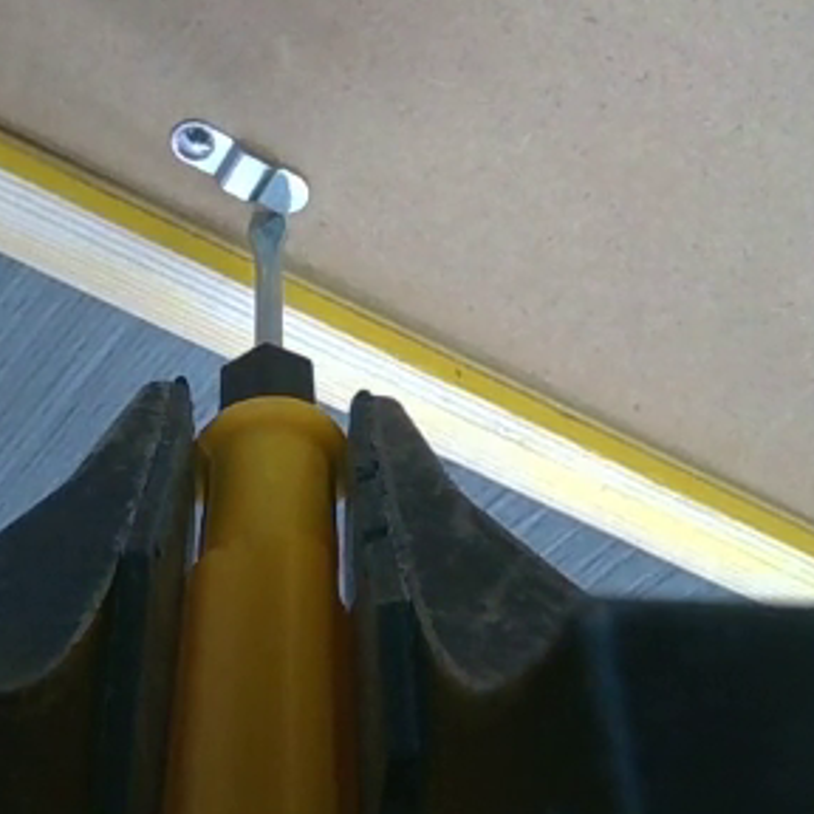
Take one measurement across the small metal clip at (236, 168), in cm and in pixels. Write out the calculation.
True size ~ 2.4 cm
Opposite edges: (174, 132), (301, 207)
Apparent size = sqrt((301 - 174)**2 + (207 - 132)**2) = 147 px
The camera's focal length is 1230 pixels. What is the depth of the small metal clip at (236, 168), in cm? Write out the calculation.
Distance from the camera = focal length * true size / apparent size = 1230 * 2.4 / 147 = 20.1 cm
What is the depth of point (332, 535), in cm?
11.7
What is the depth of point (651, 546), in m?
0.226
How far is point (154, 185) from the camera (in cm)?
20.2
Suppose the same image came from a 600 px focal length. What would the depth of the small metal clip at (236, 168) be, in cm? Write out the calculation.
Distance from the camera = focal length * true size / apparent size = 600 * 2.4 / 147 = 9.8 cm
